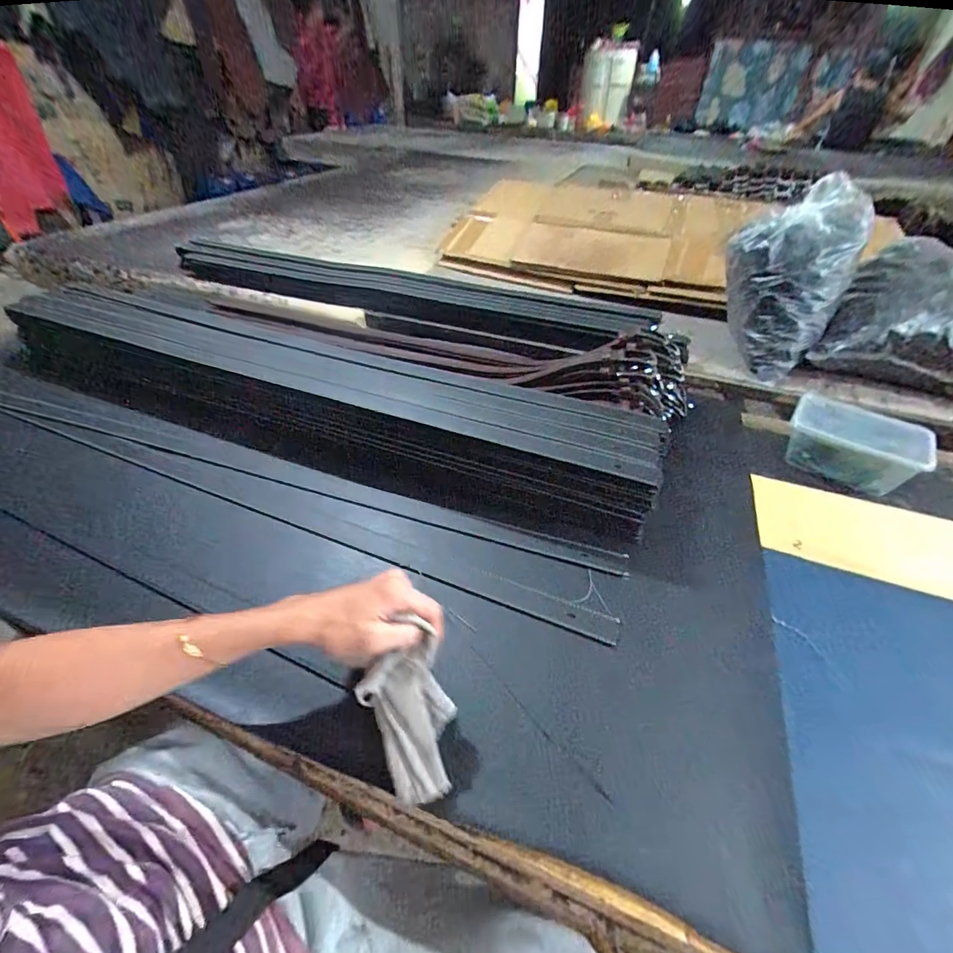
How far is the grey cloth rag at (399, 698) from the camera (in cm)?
35.8
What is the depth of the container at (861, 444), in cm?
68.6
